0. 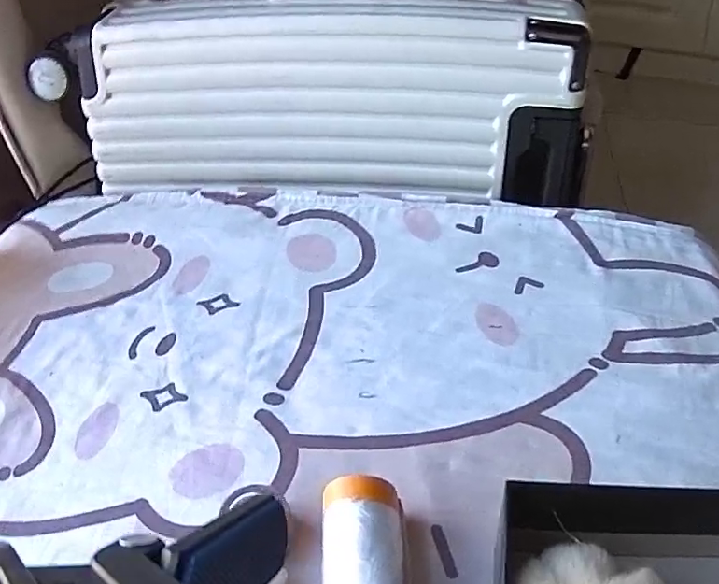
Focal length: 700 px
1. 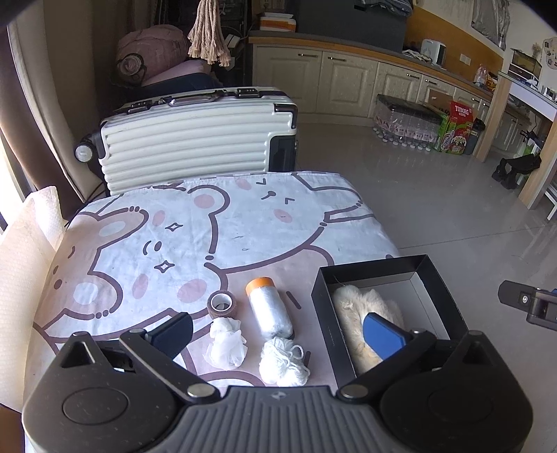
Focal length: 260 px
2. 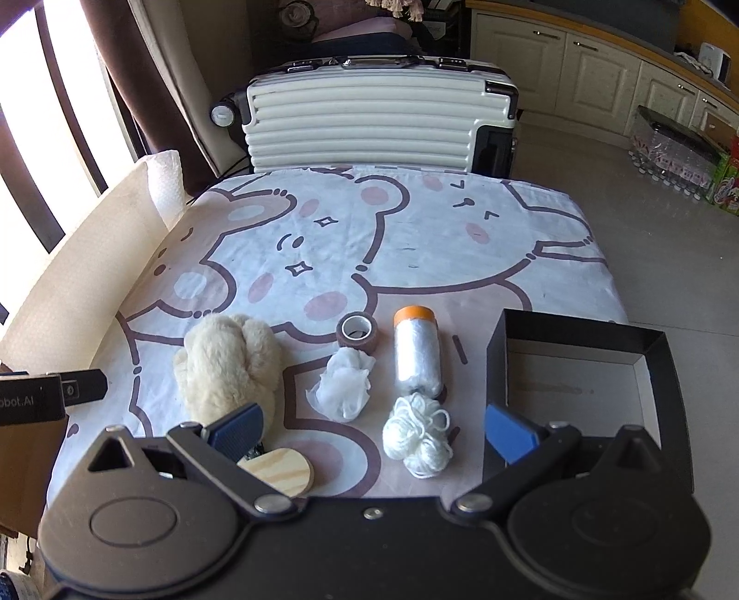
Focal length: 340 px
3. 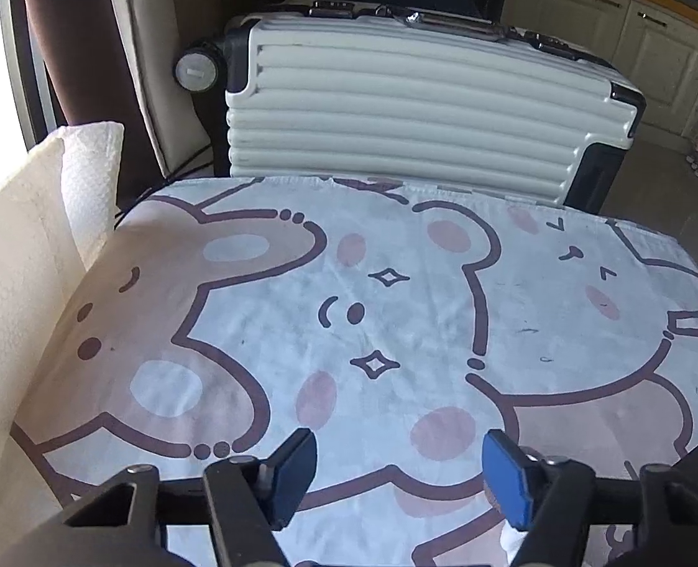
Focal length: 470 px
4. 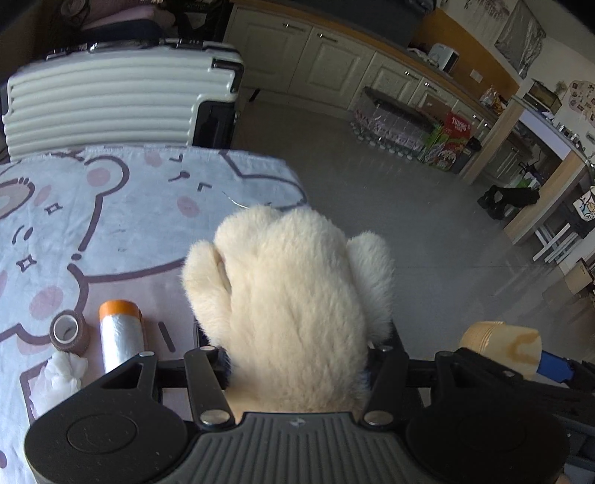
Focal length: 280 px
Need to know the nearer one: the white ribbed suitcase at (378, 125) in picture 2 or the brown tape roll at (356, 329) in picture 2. the brown tape roll
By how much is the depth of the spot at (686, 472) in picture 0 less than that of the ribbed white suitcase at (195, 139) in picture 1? 127 mm
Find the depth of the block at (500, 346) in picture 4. 134 mm
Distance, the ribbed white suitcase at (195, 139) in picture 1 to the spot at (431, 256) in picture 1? 750 mm
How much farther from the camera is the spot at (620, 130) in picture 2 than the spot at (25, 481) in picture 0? 598 mm
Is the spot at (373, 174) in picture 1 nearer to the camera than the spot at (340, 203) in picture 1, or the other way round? the spot at (340, 203) in picture 1
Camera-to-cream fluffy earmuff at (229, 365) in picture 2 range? 277 mm
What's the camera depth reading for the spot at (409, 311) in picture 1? 389 mm
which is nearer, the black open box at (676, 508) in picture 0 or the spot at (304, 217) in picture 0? the black open box at (676, 508) in picture 0
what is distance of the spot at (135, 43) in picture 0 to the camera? 600 mm
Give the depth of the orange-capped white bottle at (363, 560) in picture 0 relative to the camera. 337 mm
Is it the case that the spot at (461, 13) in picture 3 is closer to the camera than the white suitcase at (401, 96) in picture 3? no
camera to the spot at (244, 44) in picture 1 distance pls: 945 mm
